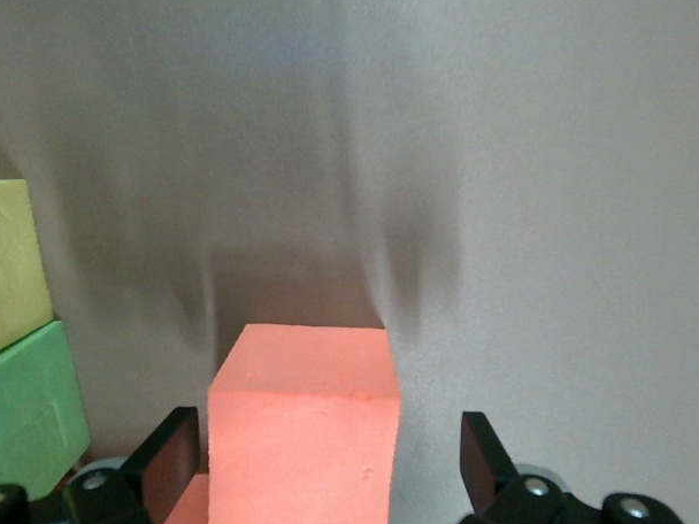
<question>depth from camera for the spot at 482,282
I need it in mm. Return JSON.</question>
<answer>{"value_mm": 192}</answer>
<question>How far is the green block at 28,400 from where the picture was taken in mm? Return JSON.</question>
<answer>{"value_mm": 169}</answer>
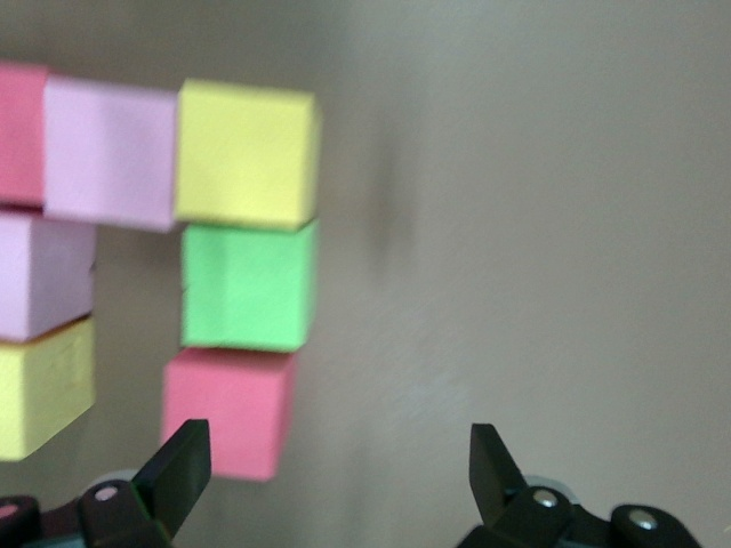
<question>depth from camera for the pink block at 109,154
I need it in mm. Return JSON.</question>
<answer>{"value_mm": 202}</answer>
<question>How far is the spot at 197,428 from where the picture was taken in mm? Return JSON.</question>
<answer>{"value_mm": 141}</answer>
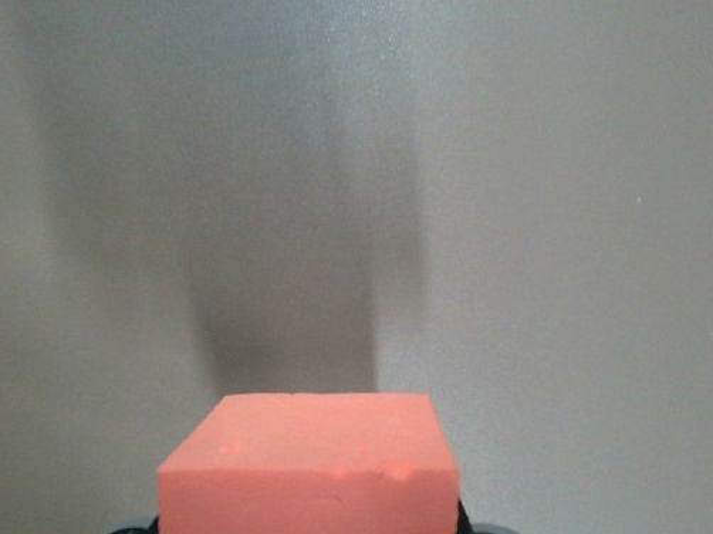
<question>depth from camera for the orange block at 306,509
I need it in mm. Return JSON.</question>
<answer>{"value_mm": 107}</answer>
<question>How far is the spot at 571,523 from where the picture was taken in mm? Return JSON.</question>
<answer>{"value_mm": 238}</answer>
